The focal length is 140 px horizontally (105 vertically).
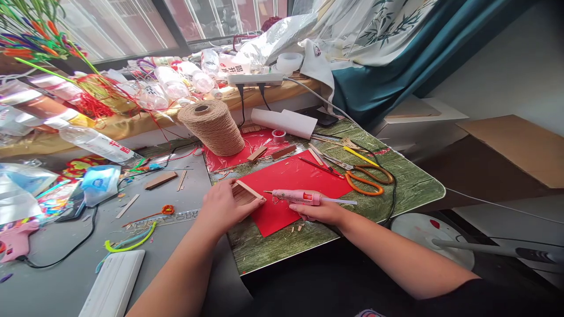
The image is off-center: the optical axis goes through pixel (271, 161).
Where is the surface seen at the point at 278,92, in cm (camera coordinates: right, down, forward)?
(2.4, -30.3, 46.1)

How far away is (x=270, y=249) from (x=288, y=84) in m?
0.63

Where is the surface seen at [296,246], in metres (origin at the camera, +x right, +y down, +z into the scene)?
(0.056, 0.253, 0.313)

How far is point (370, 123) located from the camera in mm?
640

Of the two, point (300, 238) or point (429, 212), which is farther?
point (429, 212)

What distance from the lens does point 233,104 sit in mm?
459

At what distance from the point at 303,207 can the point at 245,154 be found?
0.30 m

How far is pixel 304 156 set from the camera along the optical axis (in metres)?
0.46

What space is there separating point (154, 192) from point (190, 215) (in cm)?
16.7

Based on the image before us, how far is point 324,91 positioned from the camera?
0.51 meters

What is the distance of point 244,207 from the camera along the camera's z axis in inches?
11.63

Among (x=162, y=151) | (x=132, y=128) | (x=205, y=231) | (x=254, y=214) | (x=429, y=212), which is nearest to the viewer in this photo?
(x=205, y=231)

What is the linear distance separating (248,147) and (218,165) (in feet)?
0.44

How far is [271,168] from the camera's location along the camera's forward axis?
1.448 ft

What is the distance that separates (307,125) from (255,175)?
0.901 feet

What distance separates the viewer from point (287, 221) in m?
0.34

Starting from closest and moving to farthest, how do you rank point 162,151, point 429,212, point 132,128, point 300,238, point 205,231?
point 205,231
point 300,238
point 132,128
point 162,151
point 429,212

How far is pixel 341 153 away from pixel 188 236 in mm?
487

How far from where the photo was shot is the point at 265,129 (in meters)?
0.55

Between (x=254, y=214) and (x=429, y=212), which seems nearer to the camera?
(x=254, y=214)

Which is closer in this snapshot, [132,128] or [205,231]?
[205,231]

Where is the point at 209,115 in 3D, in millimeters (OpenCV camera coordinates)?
(-149, -148, 335)

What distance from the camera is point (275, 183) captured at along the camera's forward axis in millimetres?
410
